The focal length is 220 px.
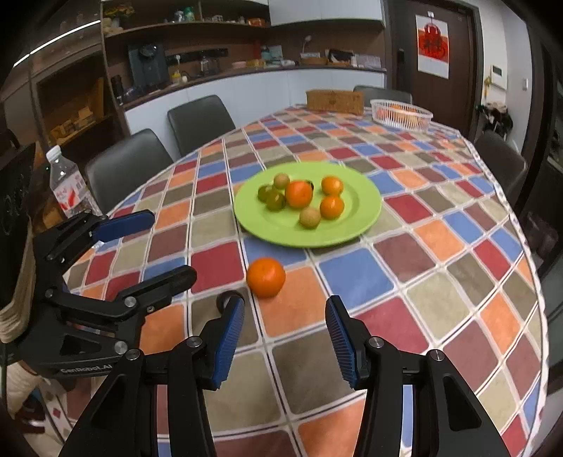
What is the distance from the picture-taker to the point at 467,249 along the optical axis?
23.3 cm

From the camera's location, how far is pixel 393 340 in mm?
171

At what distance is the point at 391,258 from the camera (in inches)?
9.46

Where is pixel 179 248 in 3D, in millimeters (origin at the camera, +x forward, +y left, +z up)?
(287, 152, -9)

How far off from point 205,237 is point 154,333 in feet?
0.501

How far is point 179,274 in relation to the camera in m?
0.120

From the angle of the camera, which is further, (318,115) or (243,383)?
(318,115)

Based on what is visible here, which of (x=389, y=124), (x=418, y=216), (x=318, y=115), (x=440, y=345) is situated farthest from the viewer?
(x=318, y=115)

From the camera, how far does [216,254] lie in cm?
27.2

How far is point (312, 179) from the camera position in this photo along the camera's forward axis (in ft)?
1.204

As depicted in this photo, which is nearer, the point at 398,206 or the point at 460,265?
the point at 460,265

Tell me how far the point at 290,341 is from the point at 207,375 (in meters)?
0.135

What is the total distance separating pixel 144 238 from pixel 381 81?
1.977 m

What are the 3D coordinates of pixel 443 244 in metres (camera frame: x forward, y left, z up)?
(0.245, -0.221, -0.003)

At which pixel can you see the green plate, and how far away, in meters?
(362, 218), 0.270 meters

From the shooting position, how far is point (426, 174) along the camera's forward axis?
38.2 centimetres

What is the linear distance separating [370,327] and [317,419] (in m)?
0.099

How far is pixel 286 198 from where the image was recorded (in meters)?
0.304
